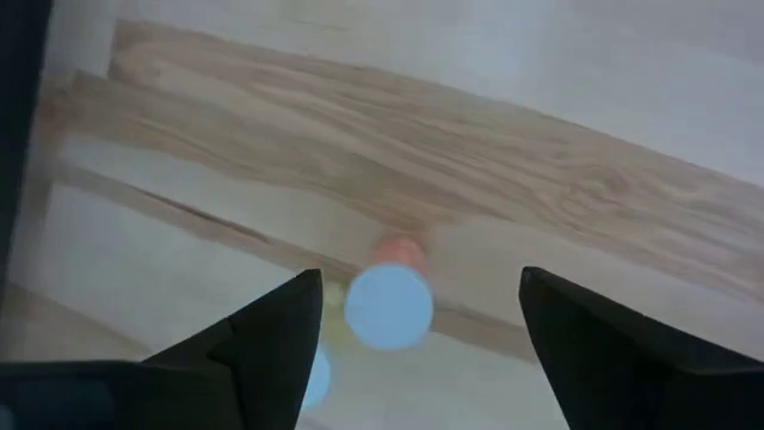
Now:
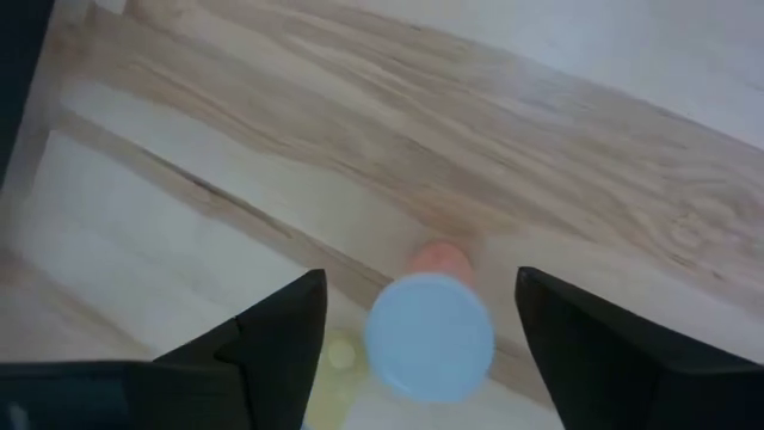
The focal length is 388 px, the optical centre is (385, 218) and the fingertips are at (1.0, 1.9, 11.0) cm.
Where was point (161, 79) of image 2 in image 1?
[149, 129]
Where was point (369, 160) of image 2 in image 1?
[333, 178]
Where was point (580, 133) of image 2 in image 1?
[494, 139]
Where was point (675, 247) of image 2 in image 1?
[570, 218]
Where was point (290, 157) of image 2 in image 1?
[267, 181]
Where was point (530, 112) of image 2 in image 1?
[456, 128]
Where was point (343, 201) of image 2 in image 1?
[315, 212]
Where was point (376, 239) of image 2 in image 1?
[345, 239]
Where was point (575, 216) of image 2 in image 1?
[497, 203]
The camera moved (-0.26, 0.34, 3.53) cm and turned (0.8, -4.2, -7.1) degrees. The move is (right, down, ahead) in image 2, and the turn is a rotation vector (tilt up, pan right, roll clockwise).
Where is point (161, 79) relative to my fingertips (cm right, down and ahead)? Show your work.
Same point in image 1: (149, 129)
Lens distortion: small
Corrected for the turn = (149, 129) rotated by (-0.8, 4.2, 7.1) degrees = (199, 113)
Disparity in x = 199 - 161 = 38 px
Pixels from centre = 199 - 385 = -186 px
Depth = (focal length × move right - pixels from centre × move ahead) / disparity = (388 × (-0.26) - (-186) × 3.53) / 38 = (-100.88 - (-656.58)) / 38 = 555.7 / 38 = 14.6 cm
Right of the camera = (x - centre x) × depth / focal length = (161 - 385) × 14.6 / 388 = -8.4 cm
Down from the camera = (y - centre y) × depth / focal length = (79 - 218) × 14.6 / 388 = -5.2 cm
From the fingertips = (right, down, depth) - fingertips = (-8.4, -5.2, 14.6) - (1.0, 1.9, 11.0) = (-9.4, -7.1, 3.6) cm
Would the fingertips close on that exact spot? no
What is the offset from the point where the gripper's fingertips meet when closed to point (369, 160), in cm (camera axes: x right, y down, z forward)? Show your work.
Same point in image 1: (333, 178)
Lens distortion: small
Corrected for the turn = (333, 178) rotated by (-0.8, 4.2, 7.1) degrees = (367, 179)
Disparity in y = 179 - 160 = 19 px
Pixels from centre = 179 - 218 = -39 px
Depth = (focal length × move down - pixels from centre × move ahead) / disparity = (388 × 0.34 - (-39) × 3.53) / 19 = (131.92 - (-137.67)) / 19 = 269.59 / 19 = 14.2 cm
Right of the camera = (x - centre x) × depth / focal length = (369 - 385) × 14.2 / 388 = -0.6 cm
Down from the camera = (y - centre y) × depth / focal length = (160 - 218) × 14.2 / 388 = -2.1 cm
From the fingertips = (right, down, depth) - fingertips = (-0.6, -2.1, 14.2) - (1.0, 1.9, 11.0) = (-1.6, -4.0, 3.2) cm
Would the fingertips close on that exact spot? no
